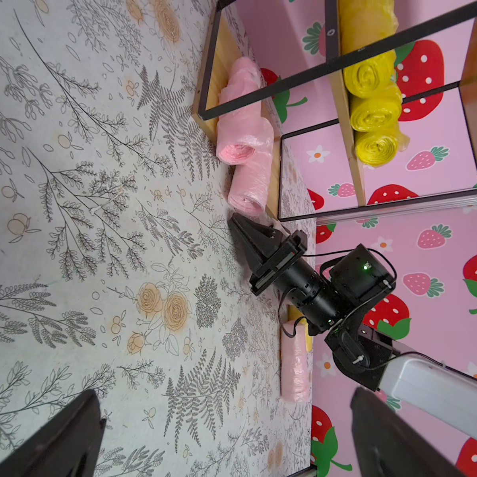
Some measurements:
The pink trash-bag roll @ x=247, y=197 is the destination. Which way should the yellow roll @ x=377, y=111 be pushed: left or right? left
Picture-wise, does getting the yellow roll @ x=377, y=111 to the pink trash-bag roll @ x=247, y=197 require moving it down or up? down
Would a 500 millimetres advance of the gripper push its fingertips past the spot where they're even with the yellow roll @ x=377, y=111? yep
